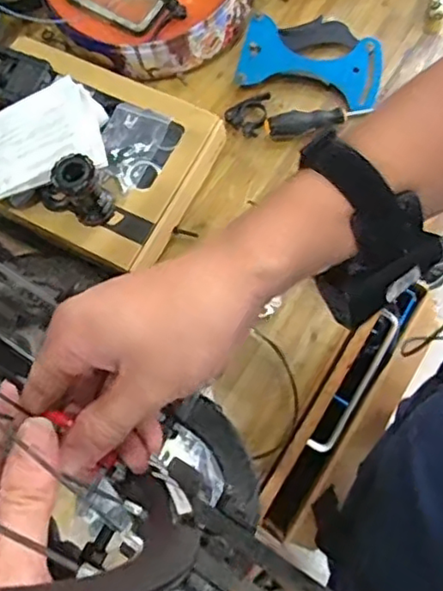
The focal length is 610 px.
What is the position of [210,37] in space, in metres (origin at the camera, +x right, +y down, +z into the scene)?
(-0.015, -0.352, 0.783)

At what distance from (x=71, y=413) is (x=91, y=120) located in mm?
456

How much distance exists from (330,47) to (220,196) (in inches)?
10.59

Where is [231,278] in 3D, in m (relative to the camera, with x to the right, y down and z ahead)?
(0.005, -0.009, 0.276)

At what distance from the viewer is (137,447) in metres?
0.330

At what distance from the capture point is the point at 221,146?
76.0 cm

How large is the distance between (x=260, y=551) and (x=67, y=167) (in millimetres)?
447

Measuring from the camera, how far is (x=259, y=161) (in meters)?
0.784

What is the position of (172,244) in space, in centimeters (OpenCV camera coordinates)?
(-6.1, -6.8, 77.0)

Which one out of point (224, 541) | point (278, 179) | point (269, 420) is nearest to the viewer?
point (224, 541)

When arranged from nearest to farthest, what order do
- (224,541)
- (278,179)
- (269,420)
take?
(224,541) < (269,420) < (278,179)

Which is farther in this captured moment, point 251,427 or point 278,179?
point 278,179

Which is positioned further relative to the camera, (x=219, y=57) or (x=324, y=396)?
(x=219, y=57)

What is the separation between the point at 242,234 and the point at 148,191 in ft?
1.536

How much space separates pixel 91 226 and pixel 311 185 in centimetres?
47.8

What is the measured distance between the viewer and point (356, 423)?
2.917 ft

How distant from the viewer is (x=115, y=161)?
0.737 m

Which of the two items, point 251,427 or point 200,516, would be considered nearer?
point 200,516

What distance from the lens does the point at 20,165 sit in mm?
681

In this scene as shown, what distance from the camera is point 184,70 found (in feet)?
2.673

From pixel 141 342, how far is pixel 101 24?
2.038ft

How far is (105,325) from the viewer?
282 millimetres

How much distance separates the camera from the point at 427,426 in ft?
1.327
